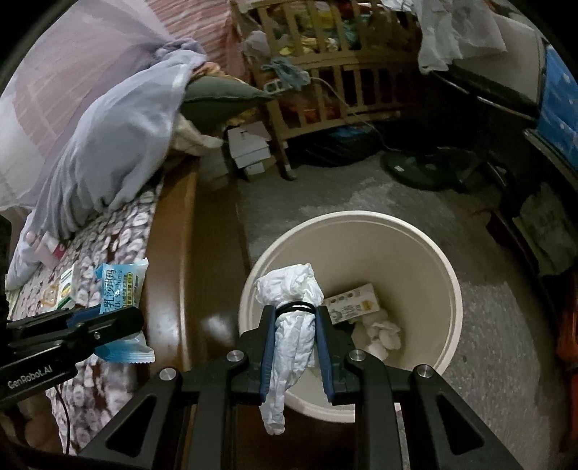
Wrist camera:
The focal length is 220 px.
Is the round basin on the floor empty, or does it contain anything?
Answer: The basin is not empty, as it contains a few items.
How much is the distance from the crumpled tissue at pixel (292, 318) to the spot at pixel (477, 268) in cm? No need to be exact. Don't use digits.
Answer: seventy-five centimetres
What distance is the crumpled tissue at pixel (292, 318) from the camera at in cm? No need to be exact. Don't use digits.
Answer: eleven centimetres
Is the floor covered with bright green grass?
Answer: No, the floor is a grey, speckled surface.
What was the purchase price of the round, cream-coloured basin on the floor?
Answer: The photo cannot show that.
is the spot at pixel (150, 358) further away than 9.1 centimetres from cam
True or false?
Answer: true
